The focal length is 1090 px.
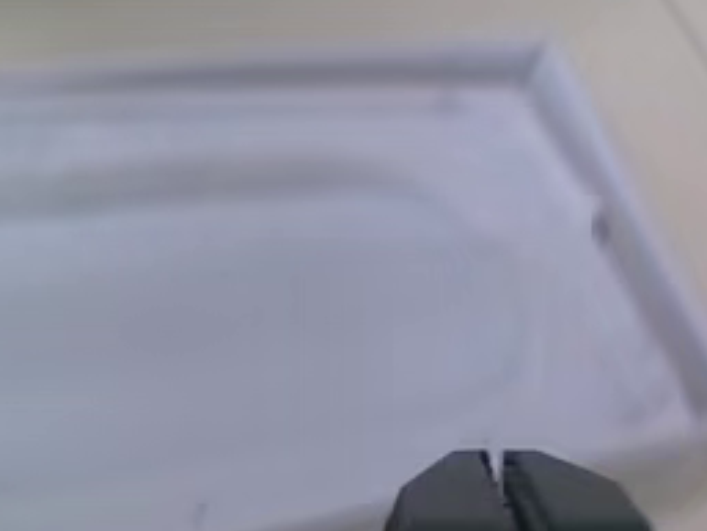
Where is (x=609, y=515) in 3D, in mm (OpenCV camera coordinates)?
(19, 18, 76)

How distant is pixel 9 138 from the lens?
21.0 cm

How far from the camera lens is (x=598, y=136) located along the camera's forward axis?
0.850 feet

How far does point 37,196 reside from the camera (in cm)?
20.4

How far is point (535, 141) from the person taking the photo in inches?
9.90

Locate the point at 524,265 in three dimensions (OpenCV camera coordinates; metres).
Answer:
(0.036, 0.000, 0.228)

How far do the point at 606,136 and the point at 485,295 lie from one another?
63 mm

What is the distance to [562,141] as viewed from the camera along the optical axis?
0.833 ft

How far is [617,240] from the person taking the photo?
0.789ft

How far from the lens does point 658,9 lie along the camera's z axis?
0.30 meters

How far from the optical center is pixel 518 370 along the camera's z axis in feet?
0.69

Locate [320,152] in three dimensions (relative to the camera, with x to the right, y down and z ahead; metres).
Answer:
(-0.007, -0.023, 0.230)

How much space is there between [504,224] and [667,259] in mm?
39

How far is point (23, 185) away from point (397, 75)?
3.49 inches

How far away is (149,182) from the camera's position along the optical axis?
8.38 inches
